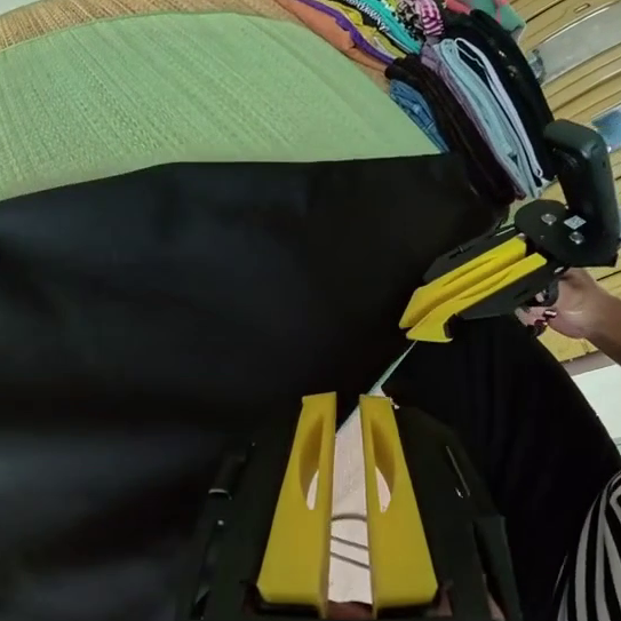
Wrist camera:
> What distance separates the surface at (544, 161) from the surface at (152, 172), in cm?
69.8
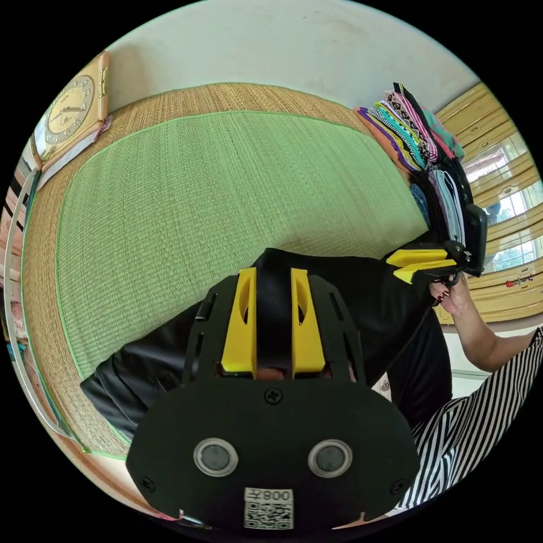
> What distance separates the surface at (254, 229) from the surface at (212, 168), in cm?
13.9
